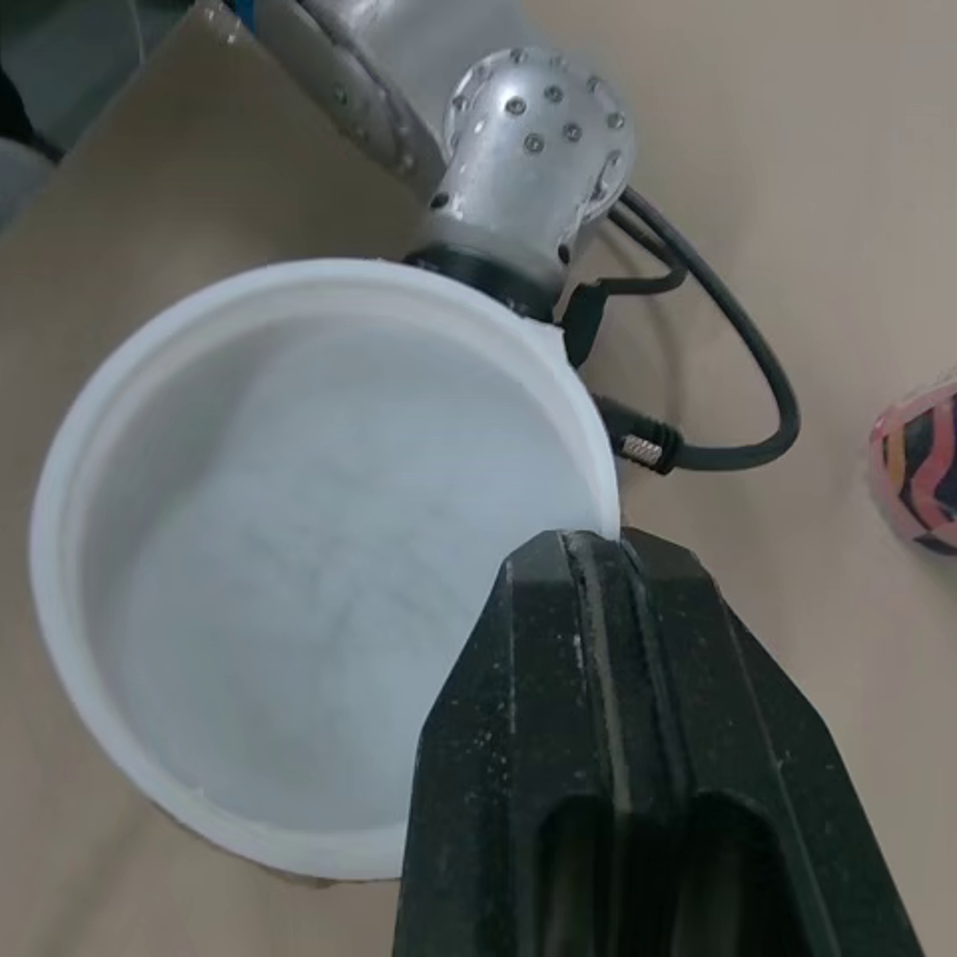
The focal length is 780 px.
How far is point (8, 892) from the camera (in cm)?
19.3
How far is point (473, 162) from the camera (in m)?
0.21
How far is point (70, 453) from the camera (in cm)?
9.1
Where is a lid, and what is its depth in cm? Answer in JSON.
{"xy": [304, 559], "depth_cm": 11.1}
